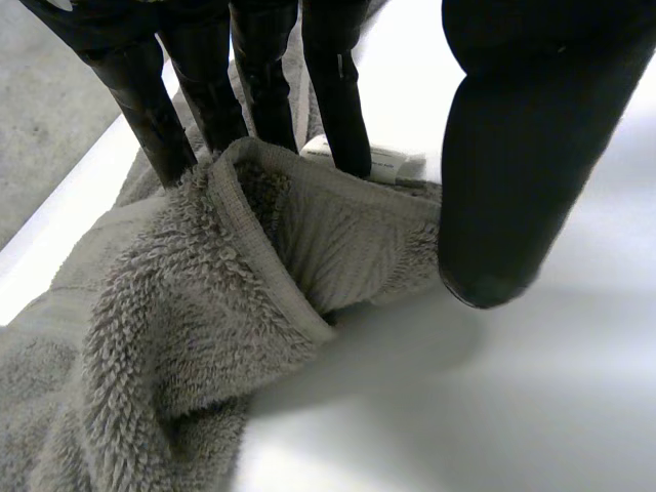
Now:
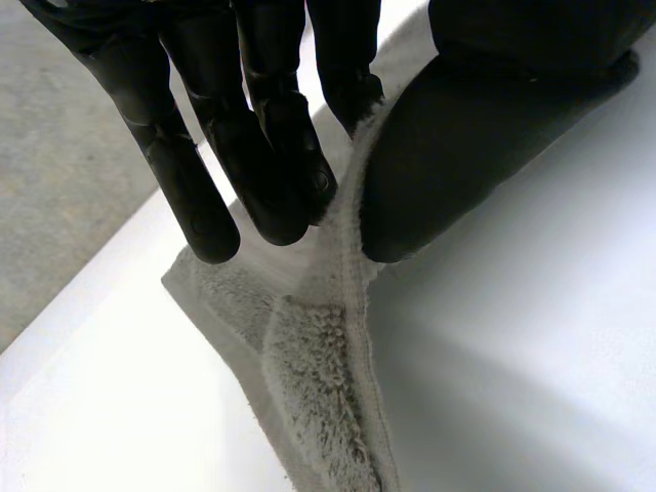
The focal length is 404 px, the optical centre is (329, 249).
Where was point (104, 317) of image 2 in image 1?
out of view
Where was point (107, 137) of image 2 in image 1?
out of view
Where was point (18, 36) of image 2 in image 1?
out of view
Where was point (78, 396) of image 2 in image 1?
out of view
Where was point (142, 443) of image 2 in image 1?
out of view
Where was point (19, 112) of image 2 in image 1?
out of view
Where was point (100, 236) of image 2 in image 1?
out of view
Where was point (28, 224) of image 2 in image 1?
out of view
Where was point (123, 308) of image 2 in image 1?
out of view
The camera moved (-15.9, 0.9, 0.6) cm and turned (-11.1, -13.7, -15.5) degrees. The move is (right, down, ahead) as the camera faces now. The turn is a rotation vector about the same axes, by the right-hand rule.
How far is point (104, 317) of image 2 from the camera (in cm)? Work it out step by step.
Same point in image 1: out of view, so can't triangulate
Estimated depth ≈ 47.7 cm
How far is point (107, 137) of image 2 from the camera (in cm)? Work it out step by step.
Same point in image 1: out of view, so can't triangulate
Estimated depth ≈ 59.7 cm
